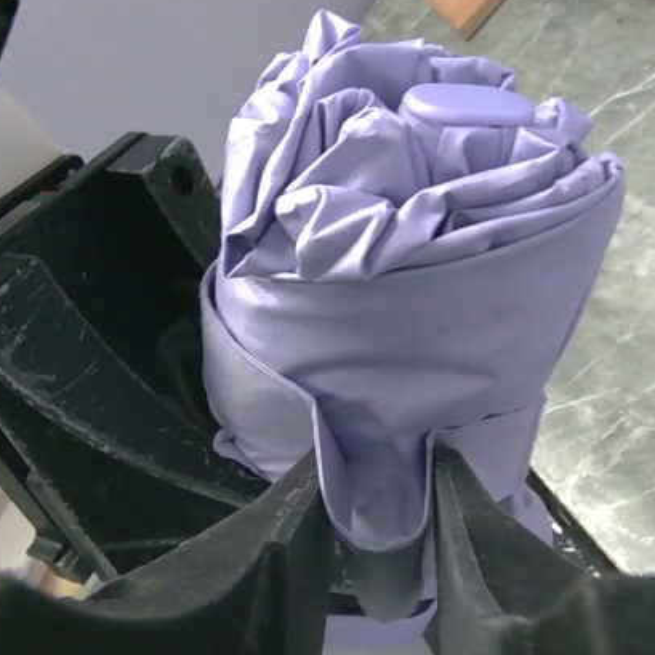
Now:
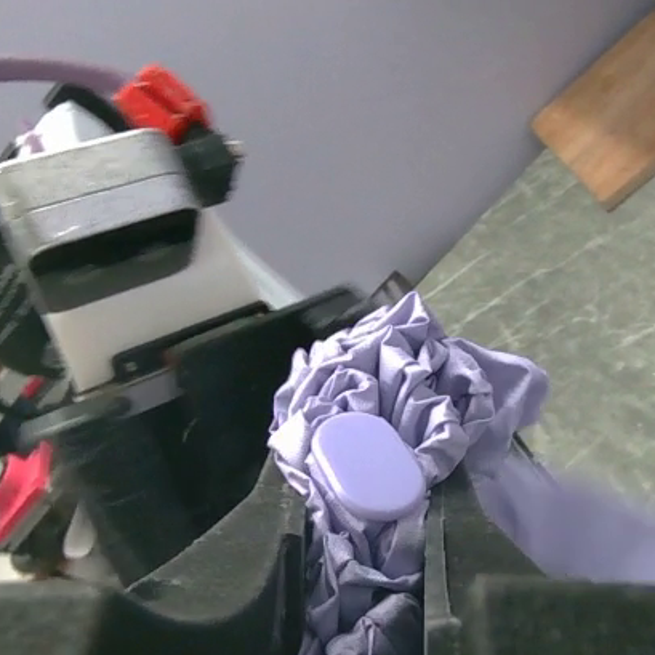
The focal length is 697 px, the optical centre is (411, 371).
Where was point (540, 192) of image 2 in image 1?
[393, 27]
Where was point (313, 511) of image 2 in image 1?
moved
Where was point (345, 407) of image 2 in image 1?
moved
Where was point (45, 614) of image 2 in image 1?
on the gripper
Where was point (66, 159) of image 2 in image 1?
out of view
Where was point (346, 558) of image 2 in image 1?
moved
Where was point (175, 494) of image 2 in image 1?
moved
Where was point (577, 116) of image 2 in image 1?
out of view
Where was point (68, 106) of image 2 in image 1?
out of view
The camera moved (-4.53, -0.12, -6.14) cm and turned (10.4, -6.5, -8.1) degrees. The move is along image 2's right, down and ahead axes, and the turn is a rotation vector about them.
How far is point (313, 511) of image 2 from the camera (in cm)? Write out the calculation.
Match in image 1: it moved, so can't triangulate
Depth by eye ≈ 11.1 cm
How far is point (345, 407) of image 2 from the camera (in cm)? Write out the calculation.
Match in image 1: it moved, so can't triangulate
Depth by eye ≈ 12.7 cm
